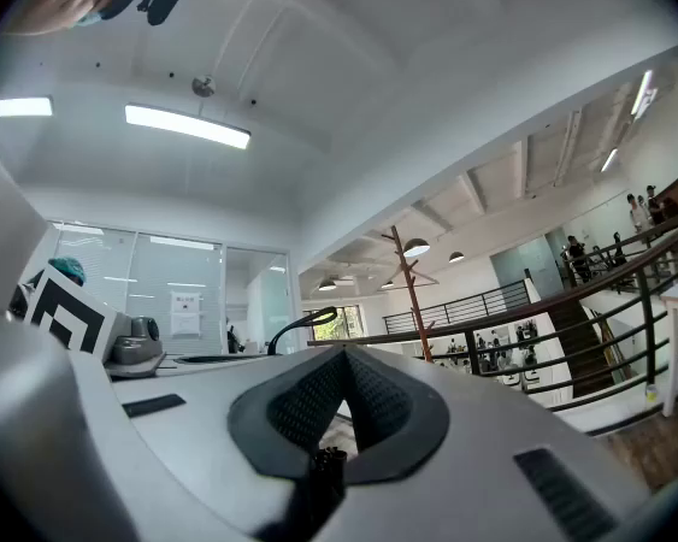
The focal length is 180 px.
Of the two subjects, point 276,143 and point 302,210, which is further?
point 302,210

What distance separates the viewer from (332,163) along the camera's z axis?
8.144ft

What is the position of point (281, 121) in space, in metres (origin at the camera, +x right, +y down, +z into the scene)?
(-0.792, -1.980, 1.926)

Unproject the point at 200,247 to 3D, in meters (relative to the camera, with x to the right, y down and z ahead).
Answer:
(-1.827, -0.281, 2.075)

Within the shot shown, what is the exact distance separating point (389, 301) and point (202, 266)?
23.832 ft

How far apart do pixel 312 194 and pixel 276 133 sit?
43.39 inches

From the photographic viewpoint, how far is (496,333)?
463.3 cm

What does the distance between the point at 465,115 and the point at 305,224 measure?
258.8cm

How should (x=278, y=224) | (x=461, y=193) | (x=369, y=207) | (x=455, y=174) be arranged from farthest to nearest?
(x=461, y=193)
(x=278, y=224)
(x=369, y=207)
(x=455, y=174)

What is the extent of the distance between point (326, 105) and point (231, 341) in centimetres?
394.0

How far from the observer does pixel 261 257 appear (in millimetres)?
2713

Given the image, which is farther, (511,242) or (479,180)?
(511,242)

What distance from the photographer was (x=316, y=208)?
273.9 centimetres

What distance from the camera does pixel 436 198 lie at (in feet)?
13.952

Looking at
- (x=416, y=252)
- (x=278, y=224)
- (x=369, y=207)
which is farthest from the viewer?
(x=416, y=252)

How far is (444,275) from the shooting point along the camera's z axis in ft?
20.246

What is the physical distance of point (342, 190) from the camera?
226.8 centimetres

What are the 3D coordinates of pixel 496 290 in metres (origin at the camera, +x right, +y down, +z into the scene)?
(5.063, 0.731, 4.763)

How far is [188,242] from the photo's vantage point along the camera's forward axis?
6.514ft

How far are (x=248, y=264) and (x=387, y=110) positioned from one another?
299.8cm

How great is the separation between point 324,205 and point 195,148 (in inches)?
81.01

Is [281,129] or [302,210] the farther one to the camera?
[302,210]

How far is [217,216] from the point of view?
7.510ft
